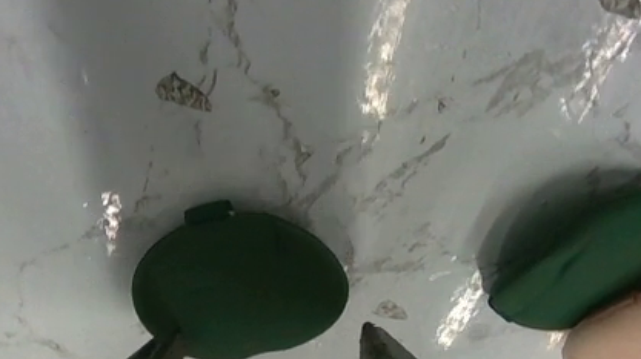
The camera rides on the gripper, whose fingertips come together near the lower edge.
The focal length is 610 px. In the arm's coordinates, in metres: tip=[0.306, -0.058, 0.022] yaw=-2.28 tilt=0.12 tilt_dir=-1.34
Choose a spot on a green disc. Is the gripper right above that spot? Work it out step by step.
Green disc: at (246, 284)
Going straight down, the gripper lands at: (270, 331)
Offset right in the picture: about -0.004 m
Offset up in the picture: about 0.017 m
Picture right, in the arm's axes = (cos(yaw), sin(yaw)) = (cos(-2.28), sin(-2.28)) = (-0.651, -0.759)
Picture up, in the arm's axes = (-sin(yaw), cos(yaw)) = (0.759, -0.651)
Move = offset right * picture right + offset up * picture up = -0.004 * (-0.651, -0.759) + 0.017 * (0.759, -0.651) = (0.016, -0.008) m
Target = tip + move = (0.306, -0.058) + (0.016, -0.008) = (0.322, -0.066) m
Length of the move = sqrt(0.016^2 + (-0.008)^2) = 0.018 m
Lined up (within 0.02 m)? 0.018 < 0.02, so yes
